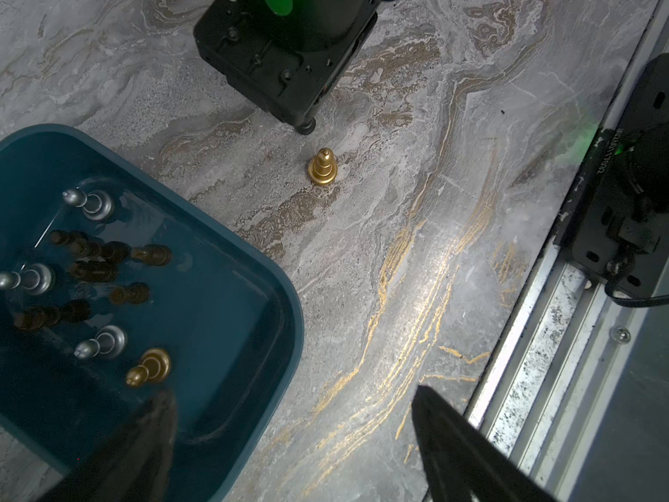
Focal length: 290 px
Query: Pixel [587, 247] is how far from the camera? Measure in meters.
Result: About 0.263m from the camera.
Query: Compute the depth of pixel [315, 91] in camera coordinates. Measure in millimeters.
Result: I'd say 139mm.
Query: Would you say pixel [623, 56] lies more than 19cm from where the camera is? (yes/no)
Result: yes
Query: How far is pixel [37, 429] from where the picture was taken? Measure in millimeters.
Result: Its depth is about 156mm.
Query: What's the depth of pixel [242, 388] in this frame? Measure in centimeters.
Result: It's about 22.7cm away.
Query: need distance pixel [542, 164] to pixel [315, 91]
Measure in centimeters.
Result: Estimated: 23.2cm.
